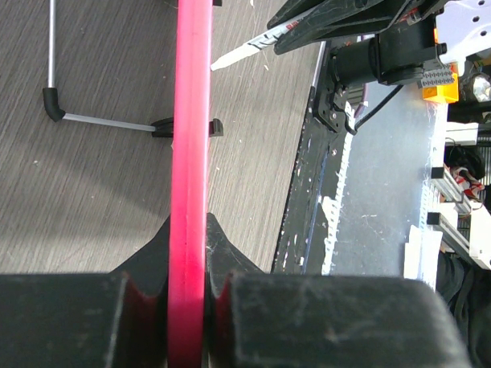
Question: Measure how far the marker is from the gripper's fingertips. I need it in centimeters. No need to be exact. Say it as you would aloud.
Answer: seventeen centimetres

